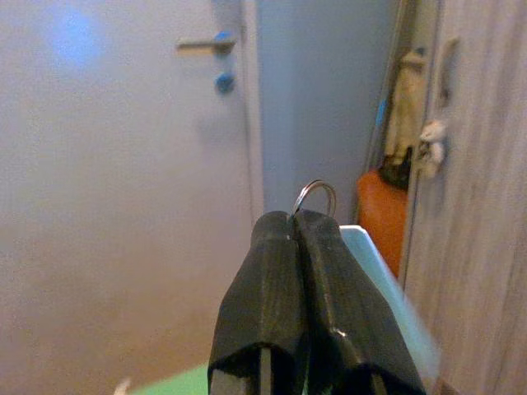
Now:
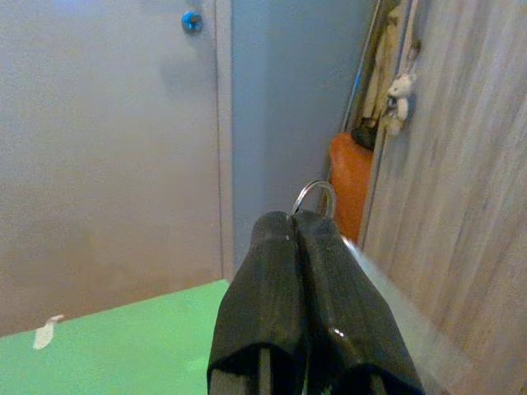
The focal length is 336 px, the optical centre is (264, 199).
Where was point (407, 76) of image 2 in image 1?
[438, 122]
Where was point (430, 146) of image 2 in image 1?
[468, 187]
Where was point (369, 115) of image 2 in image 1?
[392, 153]
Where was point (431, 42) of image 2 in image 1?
[460, 90]
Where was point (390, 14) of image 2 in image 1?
[403, 59]
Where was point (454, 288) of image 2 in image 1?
[510, 328]
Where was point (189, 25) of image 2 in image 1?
[222, 87]
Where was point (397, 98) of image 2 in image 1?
[430, 143]
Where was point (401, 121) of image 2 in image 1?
[436, 164]
